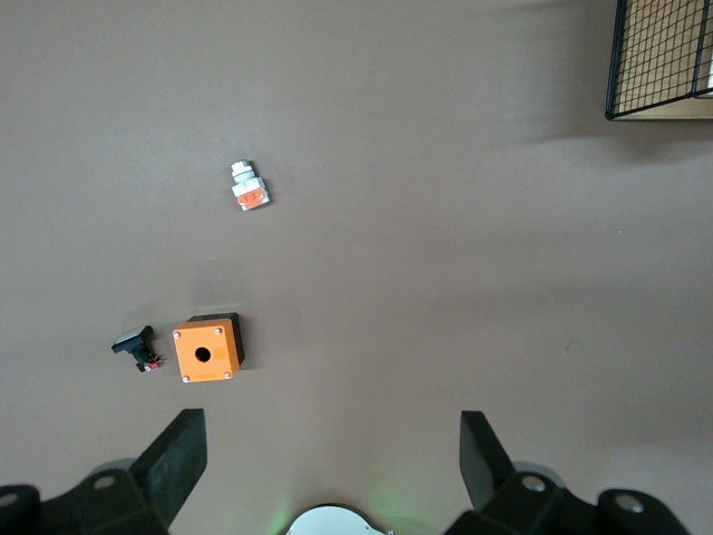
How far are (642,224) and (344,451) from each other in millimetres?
555

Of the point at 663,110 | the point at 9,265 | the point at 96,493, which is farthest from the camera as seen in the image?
the point at 9,265

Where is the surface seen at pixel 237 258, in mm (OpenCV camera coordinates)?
(-176, -20, 623)

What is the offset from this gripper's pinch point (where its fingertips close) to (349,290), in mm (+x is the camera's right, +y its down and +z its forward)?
(-5, -36, 466)

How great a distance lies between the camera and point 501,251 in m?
0.614

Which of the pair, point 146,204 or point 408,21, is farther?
point 146,204

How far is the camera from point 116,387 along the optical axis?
668 mm

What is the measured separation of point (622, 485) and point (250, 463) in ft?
1.960

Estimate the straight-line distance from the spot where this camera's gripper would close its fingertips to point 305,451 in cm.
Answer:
57.1

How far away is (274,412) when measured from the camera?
2.203 ft

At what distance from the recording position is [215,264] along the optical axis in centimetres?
62.6

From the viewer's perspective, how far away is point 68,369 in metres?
0.663

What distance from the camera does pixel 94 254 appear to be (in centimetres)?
62.6

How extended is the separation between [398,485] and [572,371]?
32.6cm

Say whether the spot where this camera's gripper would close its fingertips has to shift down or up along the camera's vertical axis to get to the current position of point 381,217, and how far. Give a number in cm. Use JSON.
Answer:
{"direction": "up", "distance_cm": 13.8}

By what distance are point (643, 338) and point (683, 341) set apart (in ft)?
0.197

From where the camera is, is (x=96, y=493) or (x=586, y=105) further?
(x=586, y=105)

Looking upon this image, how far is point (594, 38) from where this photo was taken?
557mm

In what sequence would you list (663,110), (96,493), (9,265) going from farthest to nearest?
(9,265)
(663,110)
(96,493)

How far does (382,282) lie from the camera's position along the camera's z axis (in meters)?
0.627

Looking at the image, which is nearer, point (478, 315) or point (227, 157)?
point (227, 157)

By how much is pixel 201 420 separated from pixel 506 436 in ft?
2.068

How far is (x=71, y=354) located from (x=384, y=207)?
1.731 ft

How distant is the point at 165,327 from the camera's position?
0.647 m

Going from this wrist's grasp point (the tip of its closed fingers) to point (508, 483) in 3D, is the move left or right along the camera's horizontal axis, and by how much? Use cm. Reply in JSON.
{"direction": "right", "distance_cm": 4.7}

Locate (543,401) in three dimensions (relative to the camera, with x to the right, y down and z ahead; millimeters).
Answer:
(281, 199, 659)

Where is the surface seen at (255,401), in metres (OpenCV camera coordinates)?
(-0.162, 0.201, 0.669)
